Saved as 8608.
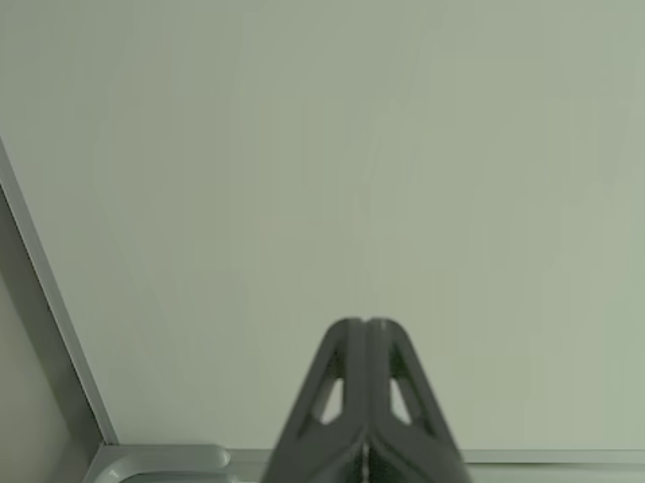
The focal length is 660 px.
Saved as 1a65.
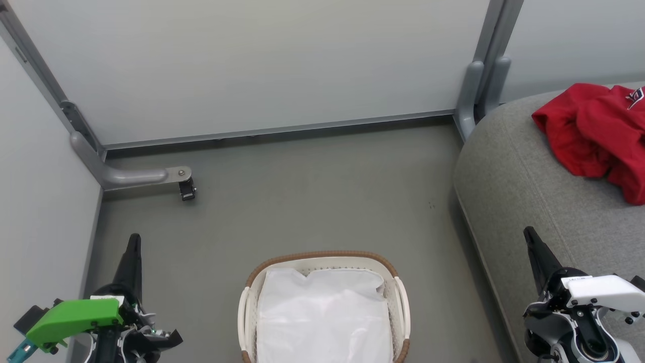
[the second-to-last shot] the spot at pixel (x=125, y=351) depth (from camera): 81.5cm
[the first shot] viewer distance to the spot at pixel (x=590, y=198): 66.2cm
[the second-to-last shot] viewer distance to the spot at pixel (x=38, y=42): 64.3cm
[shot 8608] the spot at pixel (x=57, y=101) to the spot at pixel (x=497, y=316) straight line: 51.7cm
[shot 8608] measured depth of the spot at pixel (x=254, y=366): 80.8cm
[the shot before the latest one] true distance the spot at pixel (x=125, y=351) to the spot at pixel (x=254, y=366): 16.0cm
